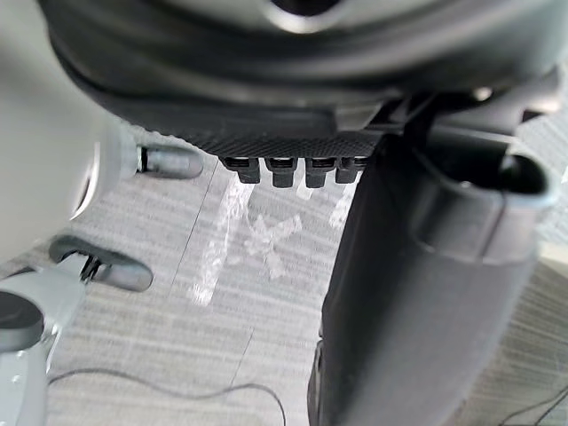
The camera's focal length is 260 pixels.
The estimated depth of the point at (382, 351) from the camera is 55 millimetres.
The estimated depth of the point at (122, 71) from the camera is 43 millimetres.
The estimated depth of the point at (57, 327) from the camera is 337 millimetres.
